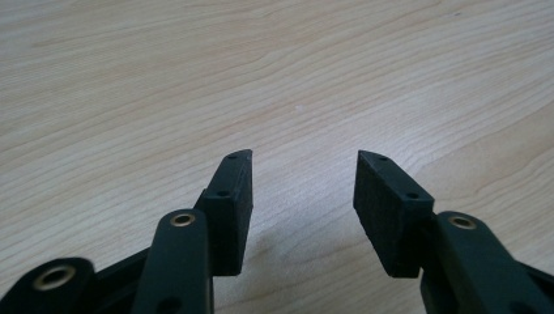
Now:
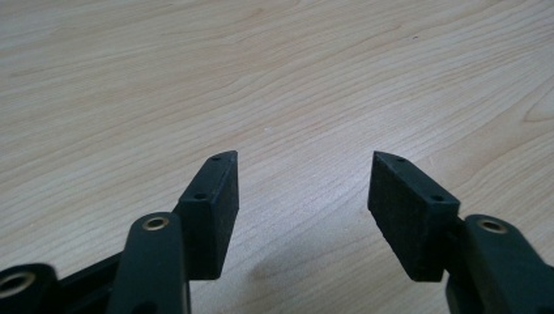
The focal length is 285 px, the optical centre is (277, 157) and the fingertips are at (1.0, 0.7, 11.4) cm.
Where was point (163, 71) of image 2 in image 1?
[188, 44]
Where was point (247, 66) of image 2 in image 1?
[276, 40]
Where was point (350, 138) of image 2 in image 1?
[389, 119]
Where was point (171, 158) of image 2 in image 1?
[197, 135]
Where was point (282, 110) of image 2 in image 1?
[315, 88]
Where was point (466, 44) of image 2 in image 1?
[516, 22]
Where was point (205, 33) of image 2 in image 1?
[231, 6]
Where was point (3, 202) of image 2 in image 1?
[26, 172]
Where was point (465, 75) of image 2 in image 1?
[515, 55]
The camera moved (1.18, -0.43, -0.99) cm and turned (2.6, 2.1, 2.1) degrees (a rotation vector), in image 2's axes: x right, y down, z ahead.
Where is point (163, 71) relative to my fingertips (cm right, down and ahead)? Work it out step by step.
Same point in image 1: (188, 44)
Lens distortion: small
With the camera's turn undone = (188, 44) rotated by (-2.6, -2.1, -2.1) degrees = (174, 61)
Parallax in x = 174 - 163 = 11 px
Pixels from centre = 174 - 277 = -103 px
Depth = (focal length * move right - pixels from centre * move ahead) / parallax = (285 * 1.18 - (-103) * (-0.99)) / 11 = (336.3 - 101.97) / 11 = 234.33 / 11 = 21.3 cm
Right of the camera = (x - centre x) * depth / focal length = (163 - 277) * 21.3 / 285 = -8.5 cm
Down from the camera = (y - centre y) * depth / focal length = (71 - 157) * 21.3 / 285 = -6.4 cm
From the fingertips = (right, down, depth) - fingertips = (-8.5, -6.4, 21.3) - (1.0, 0.7, 11.4) = (-9.5, -7.1, 9.9) cm
Would the fingertips close on that exact spot? no
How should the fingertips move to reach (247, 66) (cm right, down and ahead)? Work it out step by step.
Same point in image 1: (276, 40)
Lens distortion: small
With the camera's turn undone = (276, 40) rotated by (-2.6, -2.1, -2.1) degrees = (262, 55)
Parallax in x = 262 - 247 = 15 px
Pixels from centre = 262 - 277 = -15 px
Depth = (focal length * move right - pixels from centre * move ahead) / parallax = (285 * 1.18 - (-15) * (-0.99)) / 15 = (336.3 - 14.85) / 15 = 321.45 / 15 = 21.4 cm
Right of the camera = (x - centre x) * depth / focal length = (247 - 277) * 21.4 / 285 = -2.3 cm
Down from the camera = (y - centre y) * depth / focal length = (66 - 157) * 21.4 / 285 = -6.8 cm
From the fingertips = (right, down, depth) - fingertips = (-2.3, -6.8, 21.4) - (1.0, 0.7, 11.4) = (-3.3, -7.5, 10.0) cm
Would the fingertips close on that exact spot? no
